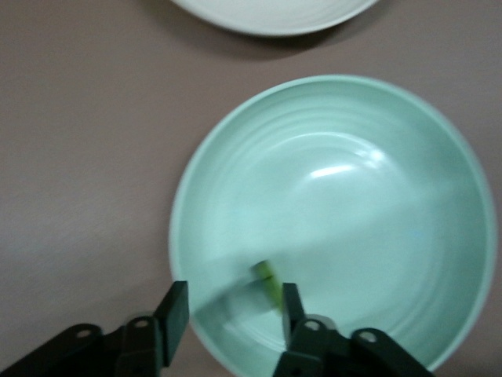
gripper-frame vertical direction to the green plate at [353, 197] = up
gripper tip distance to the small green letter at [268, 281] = 0.039 meters
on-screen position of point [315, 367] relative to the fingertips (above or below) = below
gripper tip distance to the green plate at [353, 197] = 0.107 meters
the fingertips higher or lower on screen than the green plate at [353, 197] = lower
